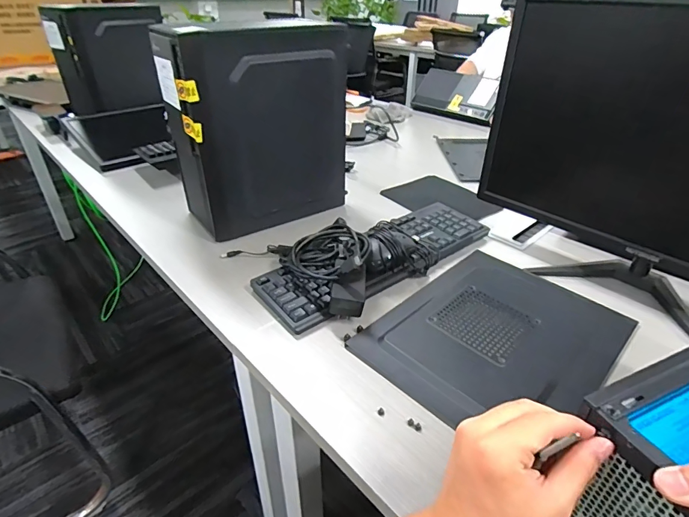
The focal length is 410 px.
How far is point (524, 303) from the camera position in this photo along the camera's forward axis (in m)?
0.620

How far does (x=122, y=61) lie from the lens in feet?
4.318

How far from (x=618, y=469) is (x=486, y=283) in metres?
0.389

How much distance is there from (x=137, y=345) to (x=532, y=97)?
151.1cm

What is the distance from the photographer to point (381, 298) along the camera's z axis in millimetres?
643

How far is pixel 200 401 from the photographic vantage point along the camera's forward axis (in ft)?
4.422

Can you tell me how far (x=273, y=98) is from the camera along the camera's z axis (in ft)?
2.332

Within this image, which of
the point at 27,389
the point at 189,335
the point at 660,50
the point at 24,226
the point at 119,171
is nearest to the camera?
the point at 660,50

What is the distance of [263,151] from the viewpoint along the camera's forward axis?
75.4cm

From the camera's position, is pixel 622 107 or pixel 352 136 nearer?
pixel 622 107

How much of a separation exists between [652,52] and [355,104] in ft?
3.527

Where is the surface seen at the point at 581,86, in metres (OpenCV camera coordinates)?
(0.376, -0.274, 0.654)

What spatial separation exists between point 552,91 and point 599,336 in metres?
0.392

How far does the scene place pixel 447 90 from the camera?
1.508 m

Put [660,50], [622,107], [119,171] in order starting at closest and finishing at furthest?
[660,50] < [622,107] < [119,171]

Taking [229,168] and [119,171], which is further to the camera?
[119,171]

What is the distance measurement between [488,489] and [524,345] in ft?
1.109

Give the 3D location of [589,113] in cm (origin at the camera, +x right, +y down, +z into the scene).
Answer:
(40.0, -23.7, 67.1)

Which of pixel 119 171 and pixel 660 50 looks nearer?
pixel 660 50

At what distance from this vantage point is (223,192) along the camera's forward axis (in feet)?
2.438

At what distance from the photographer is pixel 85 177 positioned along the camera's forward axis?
102.4 cm

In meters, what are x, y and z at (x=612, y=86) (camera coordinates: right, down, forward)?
(0.418, -0.268, 0.641)

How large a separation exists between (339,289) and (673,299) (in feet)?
1.688
